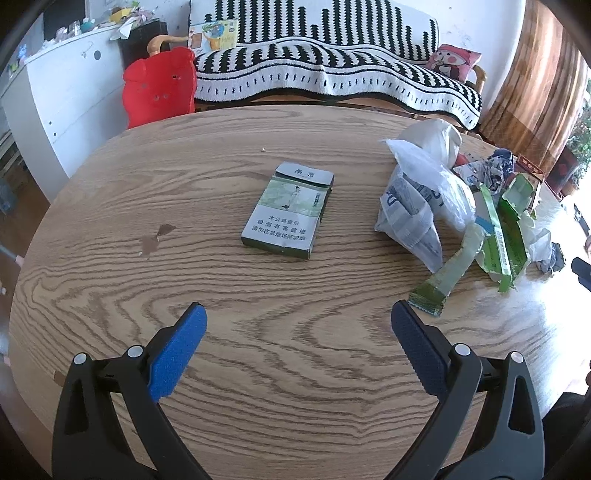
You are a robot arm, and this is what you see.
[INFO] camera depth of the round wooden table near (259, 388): 11.8 cm
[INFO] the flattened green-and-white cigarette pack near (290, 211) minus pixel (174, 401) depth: 8.0 cm
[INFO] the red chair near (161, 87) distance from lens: 60.1 cm
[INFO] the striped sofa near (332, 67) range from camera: 67.8 cm
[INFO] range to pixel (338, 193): 21.8 cm
